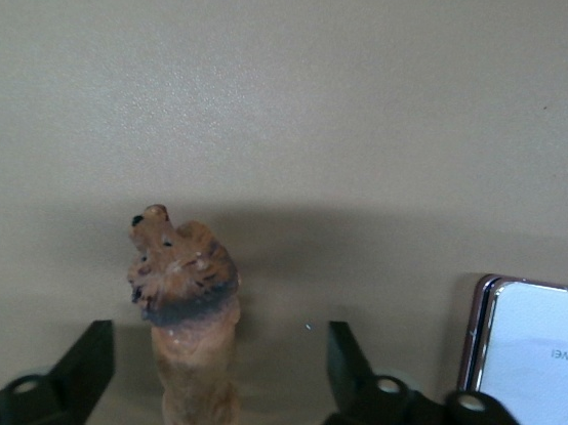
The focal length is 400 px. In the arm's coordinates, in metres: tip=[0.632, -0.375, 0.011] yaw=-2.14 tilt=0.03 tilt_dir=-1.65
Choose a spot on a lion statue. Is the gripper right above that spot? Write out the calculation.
Lion statue: at (186, 319)
Where the gripper would land: (221, 333)
Offset right in the picture ~ -0.008 m
Offset up in the picture ~ 0.024 m
Picture right, in the arm's axes = (cos(yaw), sin(yaw)) = (cos(-2.14), sin(-2.14)) = (-0.539, -0.842)
Picture up, in the arm's axes = (-sin(yaw), cos(yaw)) = (0.842, -0.539)
Move = offset right * picture right + offset up * picture up = -0.008 * (-0.539, -0.842) + 0.024 * (0.842, -0.539) = (0.025, -0.006) m
New position = tip + move = (0.632, -0.375) + (0.025, -0.006) = (0.657, -0.381) m
Distance to move = sqrt(0.025**2 + (-0.006)**2) = 0.026 m
Lined up (within 0.02 m)? 0.026 >= 0.02, so no
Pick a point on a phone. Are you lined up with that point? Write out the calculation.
Phone: at (519, 352)
Where the gripper would land: (221, 333)
Offset right in the picture ~ 0.137 m
Offset up in the picture ~ -0.021 m
Picture right, in the arm's axes = (cos(yaw), sin(yaw)) = (cos(-2.14), sin(-2.14)) = (-0.539, -0.842)
Picture up, in the arm's axes = (-sin(yaw), cos(yaw)) = (0.842, -0.539)
Move = offset right * picture right + offset up * picture up = 0.137 * (-0.539, -0.842) + (-0.021) * (0.842, -0.539) = (-0.092, -0.104) m
New position = tip + move = (0.632, -0.375) + (-0.092, -0.104) = (0.540, -0.479) m
Distance to move = sqrt((-0.092)**2 + (-0.104)**2) = 0.139 m
Lined up (within 0.02 m)? 0.139 >= 0.02, so no
